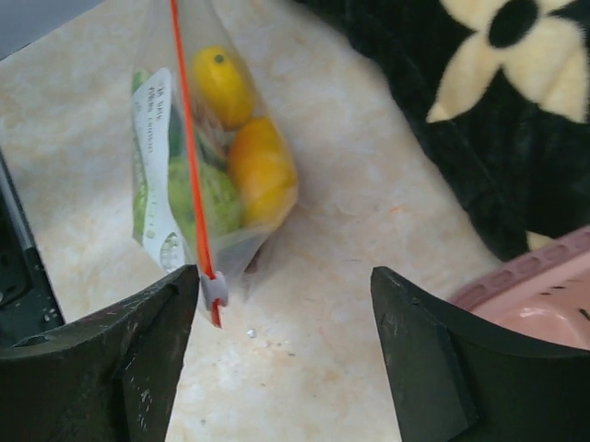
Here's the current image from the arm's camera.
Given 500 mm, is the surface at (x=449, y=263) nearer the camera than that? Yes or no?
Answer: Yes
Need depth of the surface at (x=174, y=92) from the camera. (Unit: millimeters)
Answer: 208 mm
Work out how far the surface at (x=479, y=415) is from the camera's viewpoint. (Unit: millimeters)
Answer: 68 mm
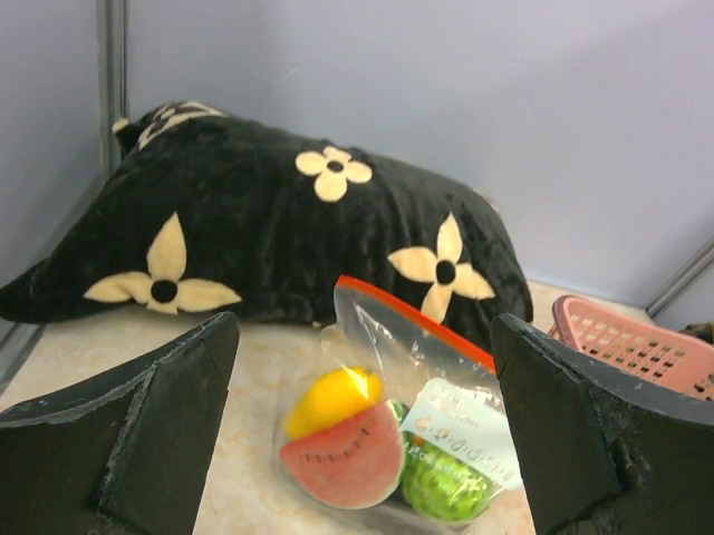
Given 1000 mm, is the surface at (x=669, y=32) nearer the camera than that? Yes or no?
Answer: Yes
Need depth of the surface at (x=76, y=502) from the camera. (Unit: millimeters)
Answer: 69 mm
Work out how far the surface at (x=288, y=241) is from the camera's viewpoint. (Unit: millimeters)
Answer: 524 mm
